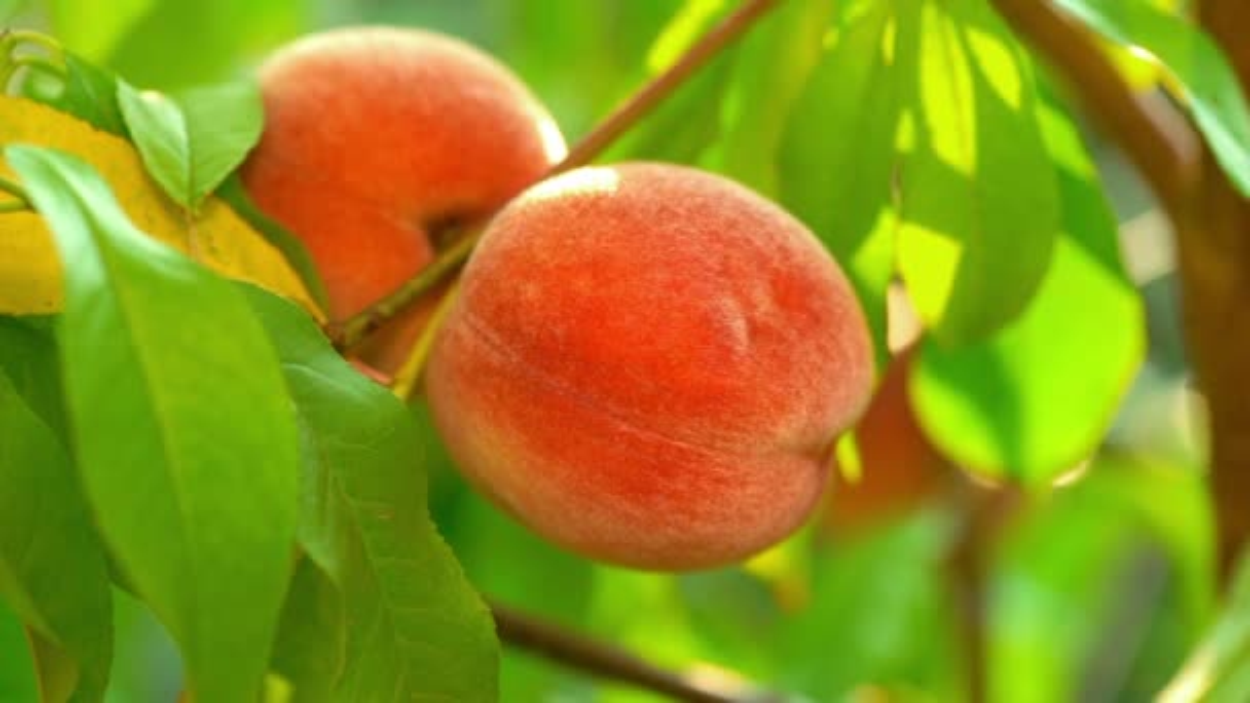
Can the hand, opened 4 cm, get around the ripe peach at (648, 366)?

no

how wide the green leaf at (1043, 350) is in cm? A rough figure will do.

4 cm

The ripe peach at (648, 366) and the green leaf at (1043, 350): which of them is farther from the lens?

the green leaf

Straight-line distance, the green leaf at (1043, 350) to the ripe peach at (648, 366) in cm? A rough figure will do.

18 cm

